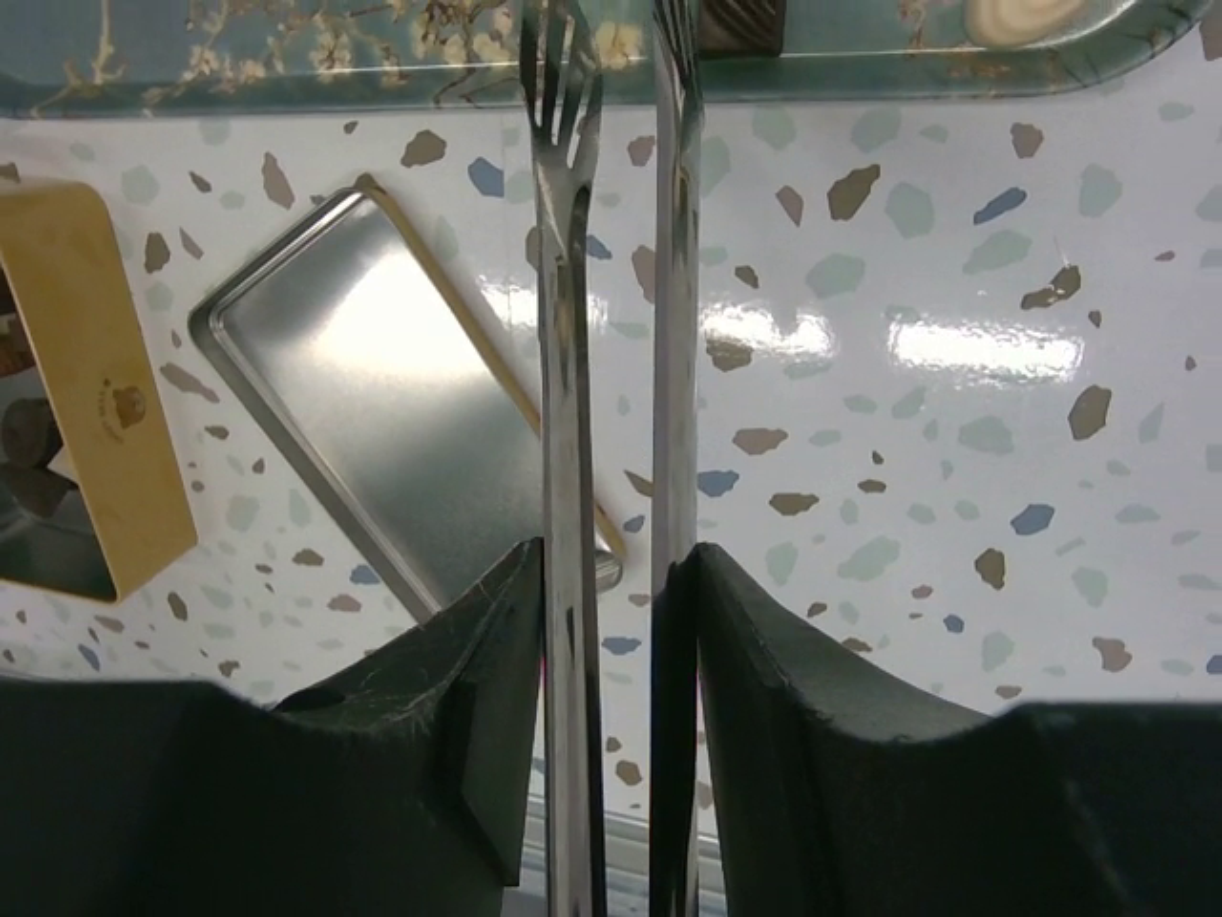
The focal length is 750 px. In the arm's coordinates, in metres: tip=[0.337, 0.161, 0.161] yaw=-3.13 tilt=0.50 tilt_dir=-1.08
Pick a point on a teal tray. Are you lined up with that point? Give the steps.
Teal tray: pixel (79, 58)
Spot straight below the gripper: (619, 560)
Offset right in the picture: about -0.247 m
Offset up in the picture: about 0.103 m
Picture right, in the arm's axes = (cos(yaw), sin(yaw)) = (cos(-3.13), sin(-3.13)) = (-1.000, -0.012)
Picture up, in the arm's axes = (-sin(yaw), cos(yaw)) = (0.012, -1.000)
Move = offset right * picture right + offset up * picture up = -0.247 * (-1.000, -0.012) + 0.103 * (0.012, -1.000) = (0.248, -0.100) m
New position = tip + move = (0.337, 0.161) + (0.248, -0.100) = (0.585, 0.061) m
Distance to move = sqrt(0.248^2 + (-0.100)^2) = 0.267 m
Lined up (within 0.02 m)? 0.267 >= 0.02, so no
